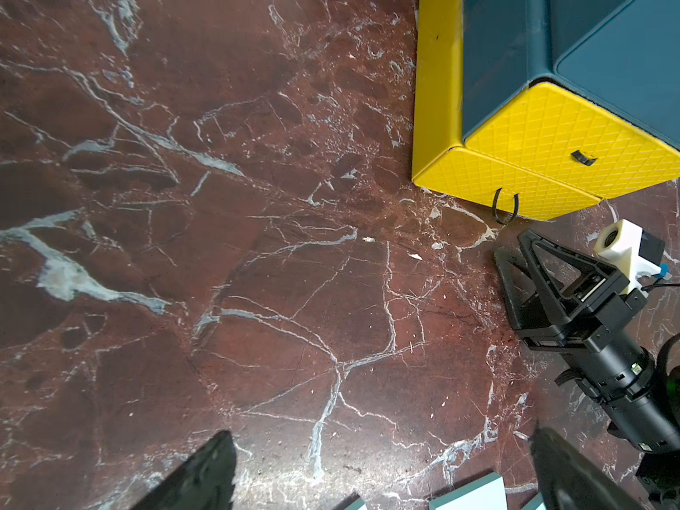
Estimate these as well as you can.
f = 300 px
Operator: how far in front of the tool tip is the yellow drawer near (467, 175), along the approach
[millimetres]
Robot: 216 millimetres
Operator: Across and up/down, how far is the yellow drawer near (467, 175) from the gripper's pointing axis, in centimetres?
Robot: right: 7.5 centimetres, up: 3.6 centimetres
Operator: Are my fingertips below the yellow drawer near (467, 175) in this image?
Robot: yes
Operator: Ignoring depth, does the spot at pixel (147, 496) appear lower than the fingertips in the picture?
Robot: yes
